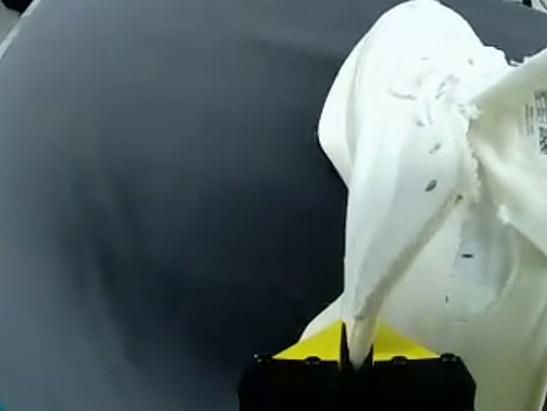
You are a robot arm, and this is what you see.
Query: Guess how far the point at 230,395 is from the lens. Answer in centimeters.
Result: Approx. 24.3 cm.
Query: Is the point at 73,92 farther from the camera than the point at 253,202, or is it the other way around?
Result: The point at 73,92.
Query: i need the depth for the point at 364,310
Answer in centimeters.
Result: Approx. 10.4 cm.
